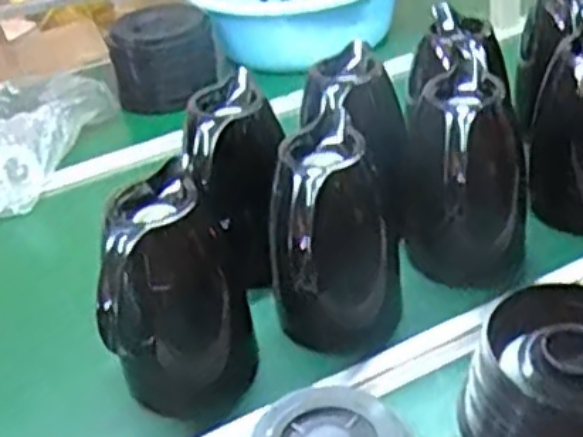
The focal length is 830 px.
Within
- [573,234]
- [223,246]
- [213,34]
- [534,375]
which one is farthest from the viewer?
[213,34]

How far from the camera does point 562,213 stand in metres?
0.924

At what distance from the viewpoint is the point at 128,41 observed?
120.6 cm

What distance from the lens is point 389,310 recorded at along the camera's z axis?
84.5cm

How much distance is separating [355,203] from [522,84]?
1.221ft

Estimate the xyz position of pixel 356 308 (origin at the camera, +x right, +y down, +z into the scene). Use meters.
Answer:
(0.066, 0.091, 0.841)

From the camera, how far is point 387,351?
78.8 cm

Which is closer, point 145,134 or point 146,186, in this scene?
point 146,186

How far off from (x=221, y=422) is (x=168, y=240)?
17.4cm

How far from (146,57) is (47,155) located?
8.12 inches

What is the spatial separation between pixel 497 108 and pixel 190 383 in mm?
396

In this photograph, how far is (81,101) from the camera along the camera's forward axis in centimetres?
119.2

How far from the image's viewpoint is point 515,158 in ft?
2.799

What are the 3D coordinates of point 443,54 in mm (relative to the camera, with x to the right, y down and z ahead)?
(173, -186, 934)

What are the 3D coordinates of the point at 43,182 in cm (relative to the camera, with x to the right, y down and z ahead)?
(-33.0, -4.8, 110.9)

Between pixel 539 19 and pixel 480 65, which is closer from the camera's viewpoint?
pixel 480 65

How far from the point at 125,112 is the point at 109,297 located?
60.5 cm

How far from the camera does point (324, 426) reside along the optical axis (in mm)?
613

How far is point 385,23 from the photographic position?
1.363m

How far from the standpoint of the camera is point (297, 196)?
2.340ft

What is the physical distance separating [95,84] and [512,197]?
2.125 feet

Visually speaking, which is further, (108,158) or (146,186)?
(108,158)

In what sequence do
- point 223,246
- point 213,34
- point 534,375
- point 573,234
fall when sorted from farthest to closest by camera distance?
point 213,34
point 573,234
point 223,246
point 534,375
